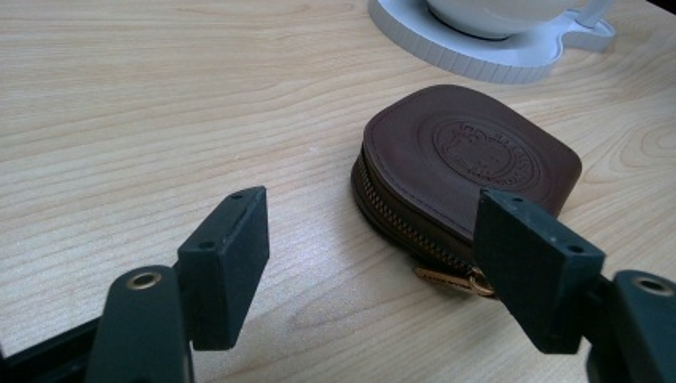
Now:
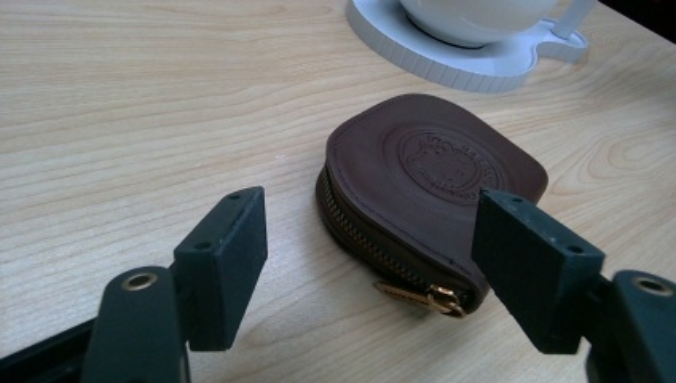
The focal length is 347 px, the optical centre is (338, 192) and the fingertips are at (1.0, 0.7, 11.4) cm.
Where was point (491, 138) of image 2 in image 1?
[524, 126]
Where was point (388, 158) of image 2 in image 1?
[423, 146]
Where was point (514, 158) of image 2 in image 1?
[547, 146]
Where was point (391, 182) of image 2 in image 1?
[428, 169]
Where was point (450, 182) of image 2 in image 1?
[486, 169]
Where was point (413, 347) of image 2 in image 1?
[454, 330]
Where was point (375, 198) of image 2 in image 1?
[414, 184]
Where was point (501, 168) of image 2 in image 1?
[535, 155]
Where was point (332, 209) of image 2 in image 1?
[371, 197]
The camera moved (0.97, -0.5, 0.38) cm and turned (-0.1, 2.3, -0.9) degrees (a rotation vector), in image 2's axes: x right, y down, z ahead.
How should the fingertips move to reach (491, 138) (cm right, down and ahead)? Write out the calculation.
Same point in image 1: (524, 126)
Lens distortion: small
Without the rotation = (524, 126) rotated by (0.1, -2.3, 0.9) degrees = (507, 129)
Shift in x = 507 - 491 = 16 px
Pixels from centre = 507 - 338 = 169 px
Depth = (focal length * move right - pixels from centre * move ahead) / shift = (347 * 0.97 - 169 * 0.38) / 16 = (336.59 - 64.22) / 16 = 272.37 / 16 = 17.0 cm
Right of the camera = (x - centre x) * depth / focal length = (491 - 338) * 17.0 / 347 = 7.5 cm
Down from the camera = (y - centre y) * depth / focal length = (138 - 192) * 17.0 / 347 = -2.6 cm
Offset = (right, down, depth) - fingertips = (7.5, -2.6, 17.0) - (1.0, 0.7, 11.4) = (6.5, -3.3, 5.6) cm
Between the fingers? no
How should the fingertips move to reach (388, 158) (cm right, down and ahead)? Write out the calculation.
Same point in image 1: (423, 146)
Lens distortion: small
Without the rotation = (423, 146) rotated by (0.1, -2.3, 0.9) degrees = (409, 147)
Shift in x = 409 - 388 = 21 px
Pixels from centre = 409 - 338 = 71 px
Depth = (focal length * move right - pixels from centre * move ahead) / shift = (347 * 0.97 - 71 * 0.38) / 21 = (336.59 - 26.98) / 21 = 309.61 / 21 = 14.7 cm
Right of the camera = (x - centre x) * depth / focal length = (388 - 338) * 14.7 / 347 = 2.1 cm
Down from the camera = (y - centre y) * depth / focal length = (158 - 192) * 14.7 / 347 = -1.4 cm
Offset = (right, down, depth) - fingertips = (2.1, -1.4, 14.7) - (1.0, 0.7, 11.4) = (1.1, -2.1, 3.3) cm
Between the fingers? no
